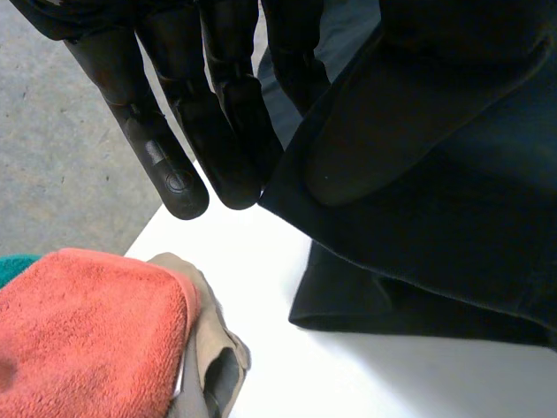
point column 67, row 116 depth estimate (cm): 54.6
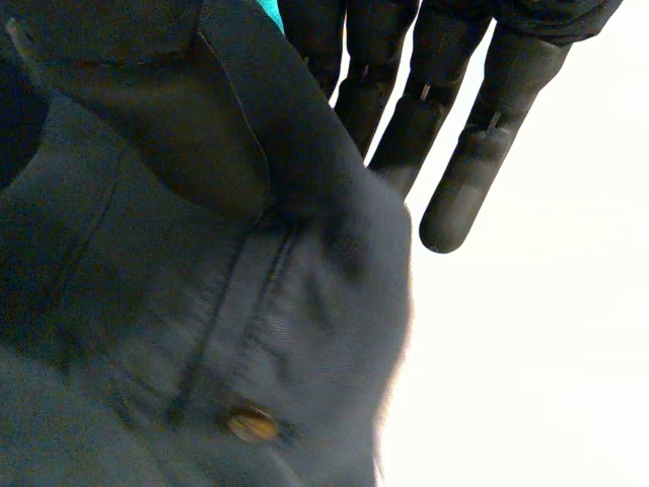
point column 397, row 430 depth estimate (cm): 56.7
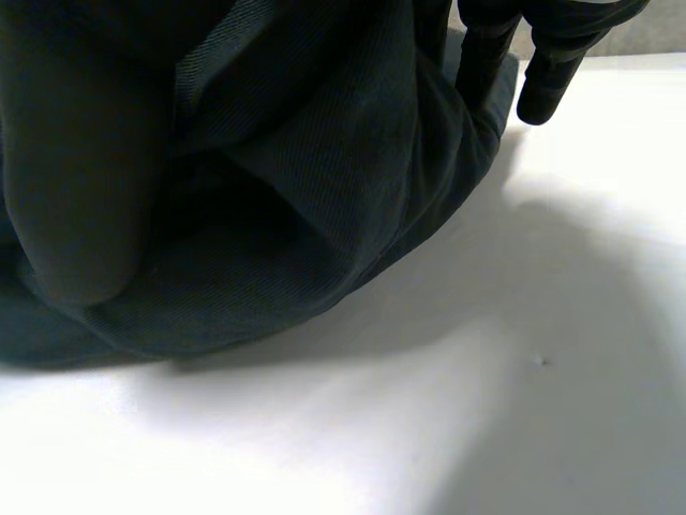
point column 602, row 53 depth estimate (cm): 57.3
